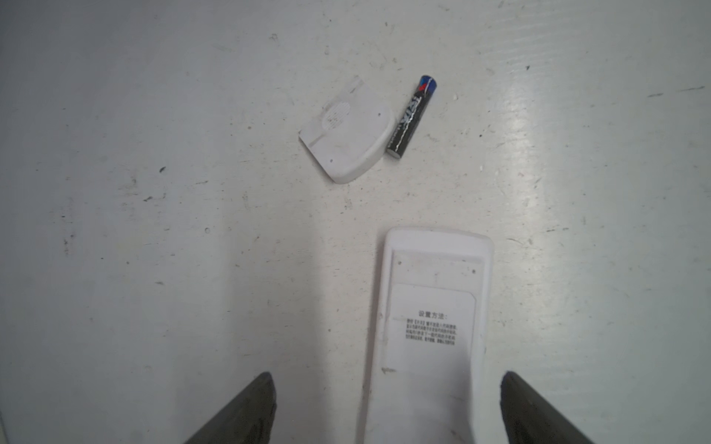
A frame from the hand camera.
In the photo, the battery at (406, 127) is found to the right of the gripper.
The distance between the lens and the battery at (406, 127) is 13.6 cm.
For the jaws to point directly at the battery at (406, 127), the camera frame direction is up.
